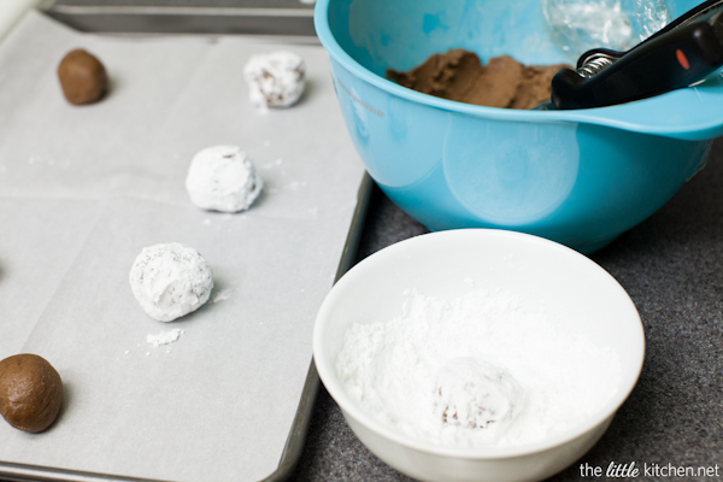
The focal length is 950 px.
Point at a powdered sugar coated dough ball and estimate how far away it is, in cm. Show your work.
Pixel: (170, 281)
Opposite edges: (130, 281), (212, 280)
Apparent size = sqrt((212 - 130)^2 + (281 - 280)^2) = 82 px
Actual size: about 3.5 cm
Depth = focal length * actual size / apparent size = 950 * 3.5 / 82 = 40.5 cm
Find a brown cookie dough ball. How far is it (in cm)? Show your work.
Pixel: (82, 77)
Opposite edges: (70, 52), (93, 101)
Apparent size = sqrt((93 - 70)^2 + (101 - 52)^2) = 54 px
Actual size: about 3.1 cm
Depth = focal length * actual size / apparent size = 950 * 3.1 / 54 = 54.5 cm
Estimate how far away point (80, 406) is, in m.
0.39
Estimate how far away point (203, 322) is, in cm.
41.5
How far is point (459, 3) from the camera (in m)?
0.47
